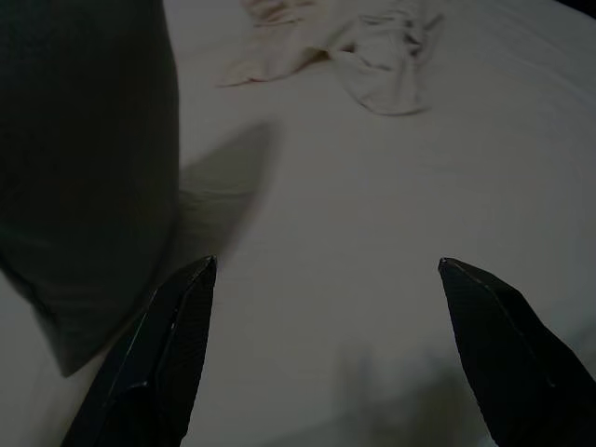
[request] Say whether point (322, 264) sits closer to the lens than point (399, 53) does.
[reply] Yes
[request] What's the camera depth reading for point (182, 367)? Tell me briefly.
[reply] Approximately 79mm.
[request] Is point (235, 41) or point (244, 427) the nearer one? Answer in a sentence.
[reply] Point (244, 427) is closer.
[request] From the camera, how far is point (283, 172)? Tell me briefly.
[reply] Looks like 547mm.
[request] Estimate the distance between the camera and point (362, 409). Answer in a sentence.
[reply] Point (362, 409) sits about 344mm away.
[request] Determine the distance from point (244, 427) to point (182, 367). Tell me briefly.
[reply] Around 325mm, point to point.
[request] I need the actual distance from point (235, 41) to point (362, 409), not the on-screen one. Tell me briefly.
[reply] Around 820mm, point to point.
